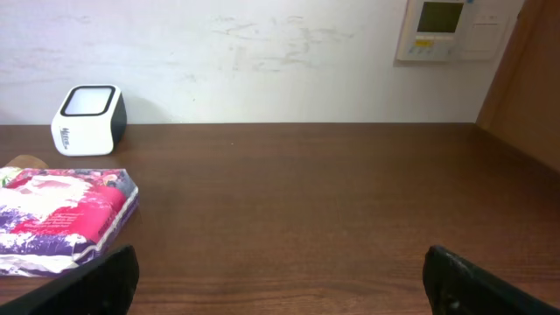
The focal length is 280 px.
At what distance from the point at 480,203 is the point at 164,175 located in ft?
1.554

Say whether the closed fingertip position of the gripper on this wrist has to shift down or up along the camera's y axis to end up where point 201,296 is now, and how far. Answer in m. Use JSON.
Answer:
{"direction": "down", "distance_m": 0.096}

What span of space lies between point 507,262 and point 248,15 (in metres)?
0.535

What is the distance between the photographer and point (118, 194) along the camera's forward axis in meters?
0.316

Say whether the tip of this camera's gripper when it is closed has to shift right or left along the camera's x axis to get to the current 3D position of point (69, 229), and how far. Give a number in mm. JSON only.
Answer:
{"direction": "left", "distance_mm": 190}

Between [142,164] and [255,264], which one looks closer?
[255,264]

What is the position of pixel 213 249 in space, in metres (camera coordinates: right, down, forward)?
(-0.071, 0.103, 0.315)

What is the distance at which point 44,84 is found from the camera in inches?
21.49

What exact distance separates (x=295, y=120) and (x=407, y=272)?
41.0 centimetres

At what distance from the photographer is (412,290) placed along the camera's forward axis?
280 mm

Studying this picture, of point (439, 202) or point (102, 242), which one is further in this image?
point (439, 202)

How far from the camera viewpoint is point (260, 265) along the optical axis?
0.978 feet

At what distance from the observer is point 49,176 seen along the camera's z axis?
1.028 feet

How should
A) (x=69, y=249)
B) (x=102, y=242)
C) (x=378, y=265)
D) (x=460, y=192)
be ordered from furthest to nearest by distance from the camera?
(x=460, y=192), (x=378, y=265), (x=102, y=242), (x=69, y=249)

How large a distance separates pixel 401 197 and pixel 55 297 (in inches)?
16.62

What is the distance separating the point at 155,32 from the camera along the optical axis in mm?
521

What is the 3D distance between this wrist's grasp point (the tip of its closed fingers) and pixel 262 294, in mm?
199

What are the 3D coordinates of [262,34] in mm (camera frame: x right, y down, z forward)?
(-28, -234, 542)

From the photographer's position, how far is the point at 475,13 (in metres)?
0.559

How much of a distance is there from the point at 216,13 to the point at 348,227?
0.435m

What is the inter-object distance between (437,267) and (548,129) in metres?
0.660

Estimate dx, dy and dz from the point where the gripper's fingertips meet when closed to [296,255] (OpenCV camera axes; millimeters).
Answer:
(21, 73, 217)

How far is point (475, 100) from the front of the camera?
66.5 cm

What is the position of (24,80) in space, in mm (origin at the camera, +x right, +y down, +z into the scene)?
(-486, -145, 539)

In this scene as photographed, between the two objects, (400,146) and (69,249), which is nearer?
(69,249)

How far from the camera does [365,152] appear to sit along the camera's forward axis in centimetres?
53.2

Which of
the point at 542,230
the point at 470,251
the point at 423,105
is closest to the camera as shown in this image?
the point at 470,251
